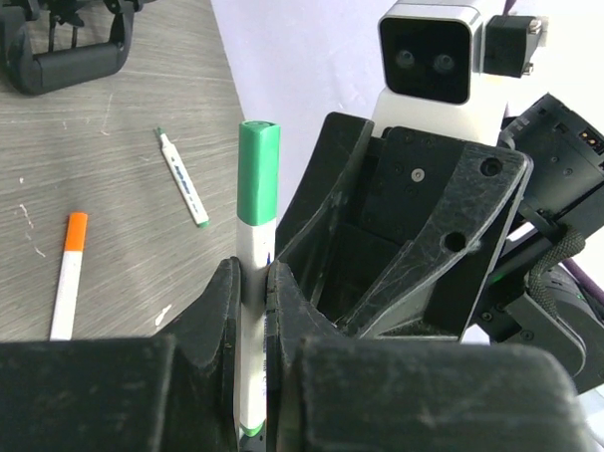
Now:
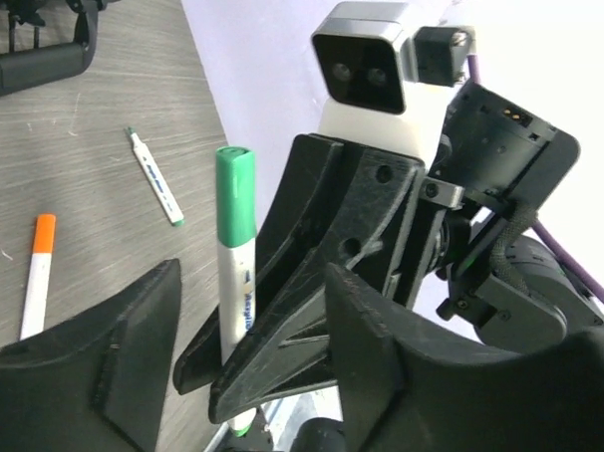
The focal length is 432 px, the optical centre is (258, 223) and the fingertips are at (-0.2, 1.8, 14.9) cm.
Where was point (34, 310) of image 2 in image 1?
[64, 307]
